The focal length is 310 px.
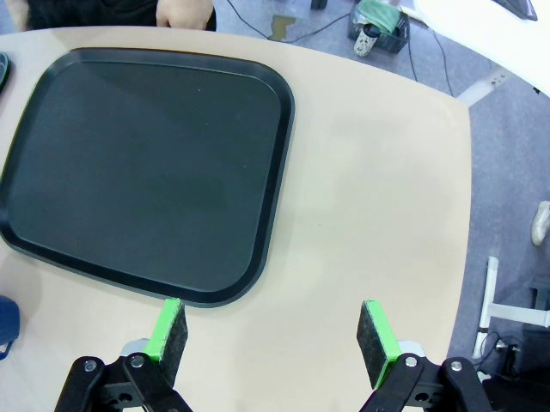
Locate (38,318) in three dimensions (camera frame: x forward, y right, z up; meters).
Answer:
(0.274, -0.281, -0.123)

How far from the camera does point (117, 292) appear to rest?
290mm

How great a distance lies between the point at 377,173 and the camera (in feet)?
1.091

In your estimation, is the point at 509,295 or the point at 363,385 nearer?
the point at 363,385

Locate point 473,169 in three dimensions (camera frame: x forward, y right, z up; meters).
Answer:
(1.298, 0.971, 0.218)

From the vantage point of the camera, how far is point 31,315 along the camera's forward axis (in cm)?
27.3

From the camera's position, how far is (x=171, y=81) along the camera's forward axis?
323 mm

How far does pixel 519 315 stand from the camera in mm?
957

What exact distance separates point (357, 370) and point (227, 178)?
25.0 cm

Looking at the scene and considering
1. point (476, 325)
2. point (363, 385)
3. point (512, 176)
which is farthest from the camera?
point (512, 176)

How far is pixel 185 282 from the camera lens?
29.5cm

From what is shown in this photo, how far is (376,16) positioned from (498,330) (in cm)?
169.0

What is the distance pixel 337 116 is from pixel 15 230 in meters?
0.412

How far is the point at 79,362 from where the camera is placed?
0.262 feet

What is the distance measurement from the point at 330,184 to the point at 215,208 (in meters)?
0.123

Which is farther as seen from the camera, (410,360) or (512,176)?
(512,176)

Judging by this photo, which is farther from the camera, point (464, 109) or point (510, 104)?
point (510, 104)

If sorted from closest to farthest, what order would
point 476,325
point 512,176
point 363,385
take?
point 363,385 → point 476,325 → point 512,176

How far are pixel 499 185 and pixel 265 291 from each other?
1.551 meters

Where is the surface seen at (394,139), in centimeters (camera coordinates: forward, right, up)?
(34.0, 13.9, 8.8)

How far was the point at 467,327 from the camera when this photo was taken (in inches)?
47.47

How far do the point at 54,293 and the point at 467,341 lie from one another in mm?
1571

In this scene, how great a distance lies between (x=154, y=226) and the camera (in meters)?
0.300
